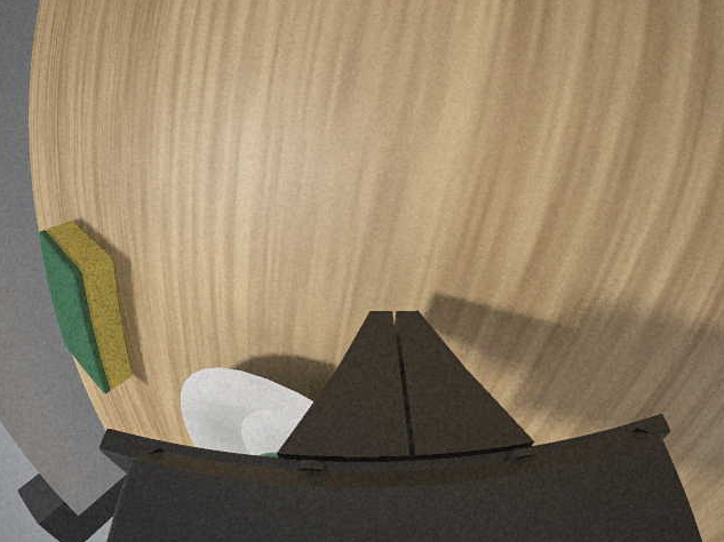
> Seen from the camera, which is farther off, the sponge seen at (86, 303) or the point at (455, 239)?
The sponge seen at (86, 303)
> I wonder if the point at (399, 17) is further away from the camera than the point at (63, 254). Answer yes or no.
No
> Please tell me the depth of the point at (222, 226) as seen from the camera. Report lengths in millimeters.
About 127 millimeters
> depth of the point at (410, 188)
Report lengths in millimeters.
About 94 millimeters
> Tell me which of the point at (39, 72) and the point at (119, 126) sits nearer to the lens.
The point at (119, 126)
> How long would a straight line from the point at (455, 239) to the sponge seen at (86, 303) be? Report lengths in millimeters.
About 208 millimeters
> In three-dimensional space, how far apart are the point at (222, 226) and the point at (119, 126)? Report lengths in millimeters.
About 90 millimeters
